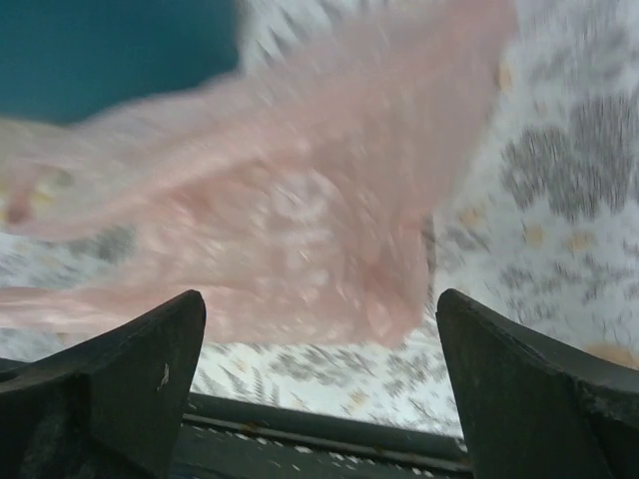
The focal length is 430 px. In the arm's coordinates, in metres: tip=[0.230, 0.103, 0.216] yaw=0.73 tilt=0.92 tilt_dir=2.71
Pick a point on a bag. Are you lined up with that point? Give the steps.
Bag: pixel (276, 174)
Spot straight below the gripper: (449, 253)
Offset right in the image ≈ -0.143 m
Offset up in the image ≈ 0.067 m
Image right, in the arm's axes = (cos(yaw), sin(yaw)) = (cos(0.73), sin(0.73)) = (0.745, 0.667)
Image up, in the arm's axes = (-sin(yaw), cos(yaw)) = (-0.667, 0.745)
Move = offset right · image right + offset up · image up = -0.143 · (0.745, 0.667) + 0.067 · (-0.667, 0.745) = (-0.151, -0.045) m
New position = tip + move = (0.230, 0.103) + (-0.151, -0.045) = (0.079, 0.058) m
Length of the move = √((-0.151)² + (-0.045)²) = 0.158 m
Lined up (within 0.02 m)? 0.158 ≥ 0.02, so no
